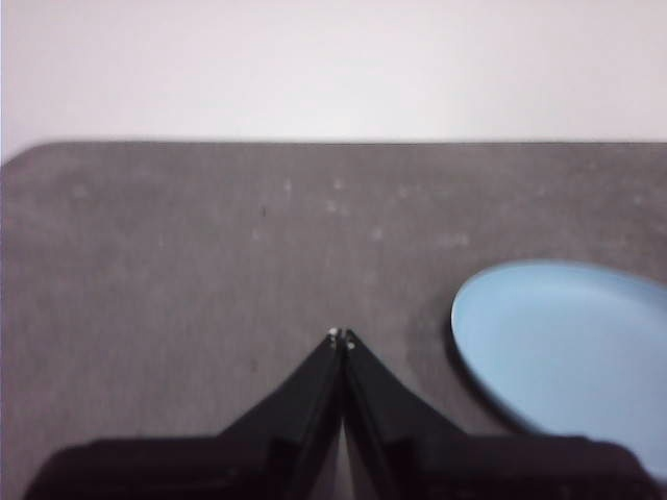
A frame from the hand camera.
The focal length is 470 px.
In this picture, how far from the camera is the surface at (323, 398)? about 9.5 cm
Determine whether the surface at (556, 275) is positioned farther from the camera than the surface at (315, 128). no
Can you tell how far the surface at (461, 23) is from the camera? about 70.3 cm
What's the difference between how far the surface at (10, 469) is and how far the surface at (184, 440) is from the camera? about 17.8 cm
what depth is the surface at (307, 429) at about 8.1 cm
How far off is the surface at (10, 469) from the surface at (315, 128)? about 61.4 cm
